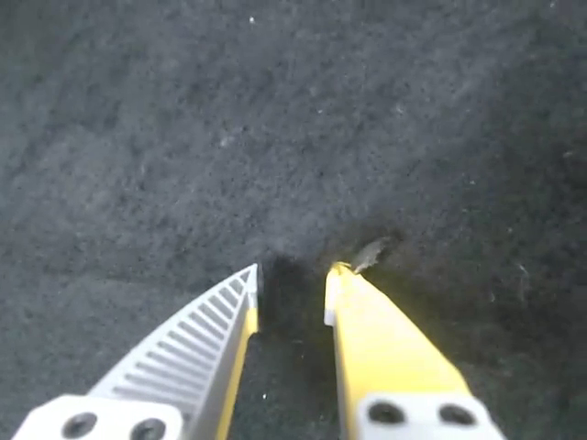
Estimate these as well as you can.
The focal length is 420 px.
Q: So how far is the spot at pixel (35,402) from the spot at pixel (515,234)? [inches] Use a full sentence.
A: A string stretched from the spot at pixel (35,402) to the spot at pixel (515,234) would measure 6 in.
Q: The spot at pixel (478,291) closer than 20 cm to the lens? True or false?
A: True.
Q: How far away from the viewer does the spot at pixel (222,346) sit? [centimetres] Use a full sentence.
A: In camera coordinates, the spot at pixel (222,346) has a depth of 9 cm.
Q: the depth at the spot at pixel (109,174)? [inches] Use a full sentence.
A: From the lens, the spot at pixel (109,174) is about 5 in away.
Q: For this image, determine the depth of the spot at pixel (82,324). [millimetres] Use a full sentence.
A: The spot at pixel (82,324) sits 135 mm from the camera.
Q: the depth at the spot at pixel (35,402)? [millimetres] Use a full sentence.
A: From where the picture was taken, the spot at pixel (35,402) is about 141 mm away.
